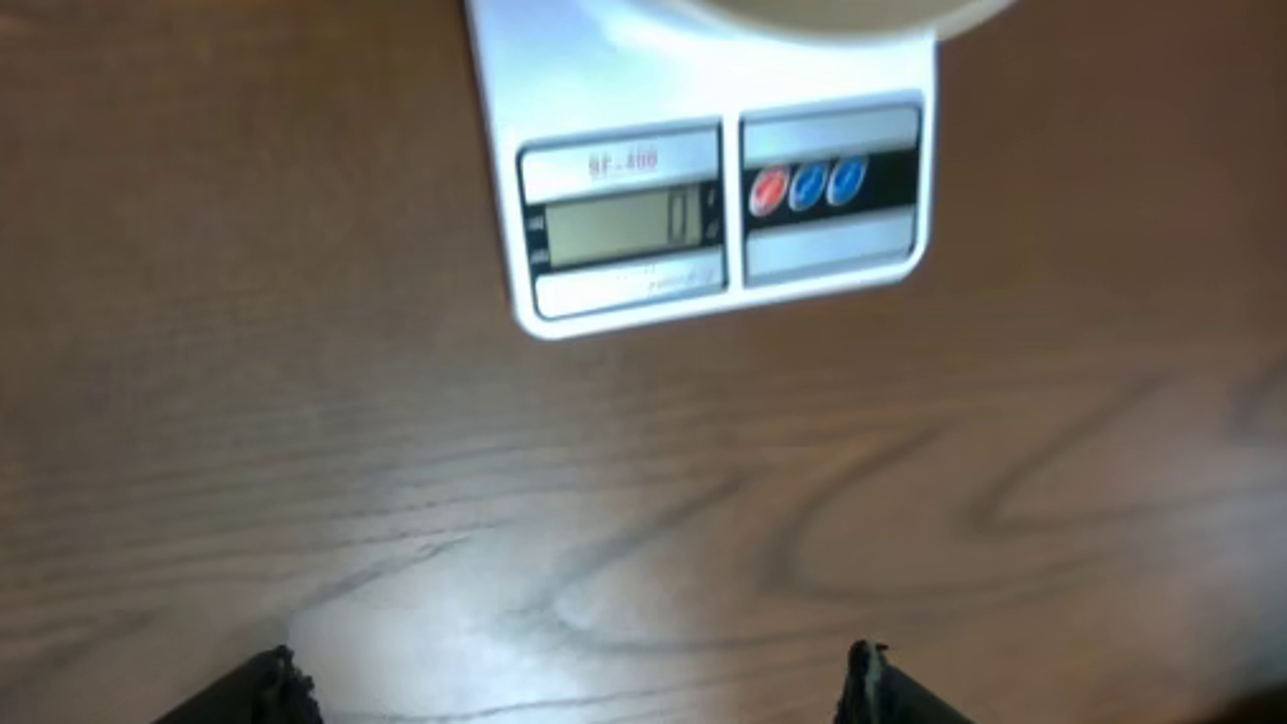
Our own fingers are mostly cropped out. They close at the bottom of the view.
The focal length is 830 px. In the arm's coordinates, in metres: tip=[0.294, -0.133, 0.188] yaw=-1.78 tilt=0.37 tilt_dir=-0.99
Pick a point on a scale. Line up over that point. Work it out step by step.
Scale: at (714, 151)
Going straight down, the gripper lands at: (430, 404)
Gap right in the picture: about 0.090 m
Gap up in the picture: about 0.085 m
Picture right, in the arm's axes = (cos(yaw), sin(yaw)) = (cos(-1.78), sin(-1.78)) = (-0.208, -0.978)
Picture up, in the arm's axes = (-sin(yaw), cos(yaw)) = (0.978, -0.208)
Move = gap right * picture right + gap up * picture up = 0.090 * (-0.208, -0.978) + 0.085 * (0.978, -0.208) = (0.064, -0.106) m
New position = tip + move = (0.294, -0.133) + (0.064, -0.106) = (0.358, -0.239) m
Distance to move = sqrt(0.064^2 + (-0.106)^2) = 0.124 m
Lined up before the move (within 0.02 m)? 0.124 >= 0.02, so no
